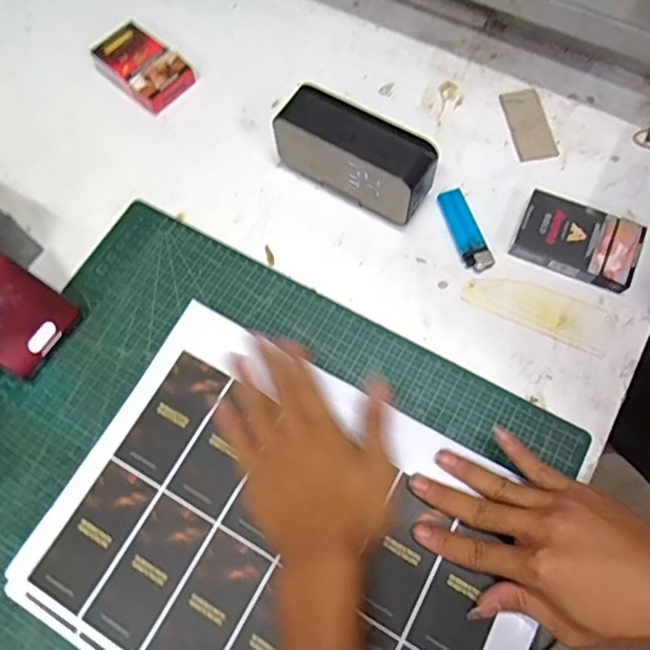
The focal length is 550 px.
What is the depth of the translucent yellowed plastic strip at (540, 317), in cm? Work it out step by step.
Endpoints: (469, 281), (611, 337)
Real size ~ 12.7 cm
Size in the image = sqrt((611 - 469)**2 + (337 - 281)**2) = 153 px
Depth = focal length * real size / size in the image = 550 * 12.7 / 153 = 45.7 cm
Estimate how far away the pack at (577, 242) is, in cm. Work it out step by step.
Endpoints: (520, 223), (637, 263)
Real size ~ 10.7 cm
Size in the image = sqrt((637 - 520)**2 + (263 - 223)**2) = 124 px
Depth = focal length * real size / size in the image = 550 * 10.7 / 124 = 47.5 cm
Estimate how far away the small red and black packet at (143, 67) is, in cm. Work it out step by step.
Endpoints: (108, 35), (179, 96)
Real size ~ 9.6 cm
Size in the image = sqrt((179 - 108)**2 + (96 - 35)**2) = 94 px
Depth = focal length * real size / size in the image = 550 * 9.6 / 94 = 56.2 cm
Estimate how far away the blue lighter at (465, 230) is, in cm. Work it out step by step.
Endpoints: (445, 191), (484, 271)
Real size ~ 7.8 cm
Size in the image = sqrt((484 - 445)**2 + (271 - 191)**2) = 89 px
Depth = focal length * real size / size in the image = 550 * 7.8 / 89 = 48.2 cm
